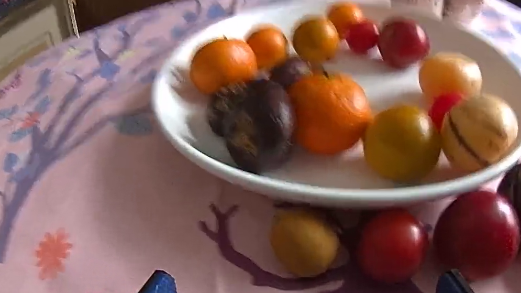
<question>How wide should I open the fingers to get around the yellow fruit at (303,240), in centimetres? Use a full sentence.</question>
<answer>To fit around the yellow fruit at (303,240), the fingers should spread 2.8cm.</answer>
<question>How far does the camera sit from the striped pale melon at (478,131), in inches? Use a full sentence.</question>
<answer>The striped pale melon at (478,131) has a depth from the camera of 4.9in.</answer>
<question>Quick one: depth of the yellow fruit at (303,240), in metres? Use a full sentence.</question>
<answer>The estimated depth of the yellow fruit at (303,240) from the camera is 0.122m.</answer>
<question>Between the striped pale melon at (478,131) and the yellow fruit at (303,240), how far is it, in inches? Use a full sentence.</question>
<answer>Measured in 3D, the distance from the yellow fruit at (303,240) to the striped pale melon at (478,131) is 3.4in.</answer>
